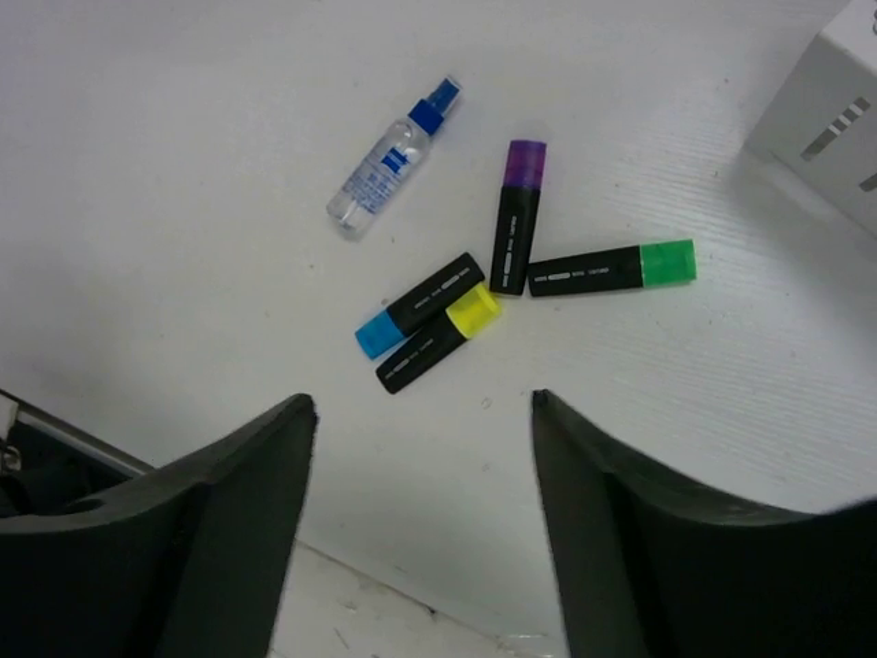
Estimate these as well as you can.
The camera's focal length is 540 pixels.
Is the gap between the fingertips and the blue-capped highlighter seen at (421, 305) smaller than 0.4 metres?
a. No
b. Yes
b
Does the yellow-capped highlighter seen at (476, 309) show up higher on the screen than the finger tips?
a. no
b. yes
b
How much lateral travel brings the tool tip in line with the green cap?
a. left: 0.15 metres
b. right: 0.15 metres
b
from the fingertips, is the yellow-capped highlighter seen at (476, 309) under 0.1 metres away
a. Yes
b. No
b
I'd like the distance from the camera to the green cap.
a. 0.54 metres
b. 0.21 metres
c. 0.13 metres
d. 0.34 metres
d
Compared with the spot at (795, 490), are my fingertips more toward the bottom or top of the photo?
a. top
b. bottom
a
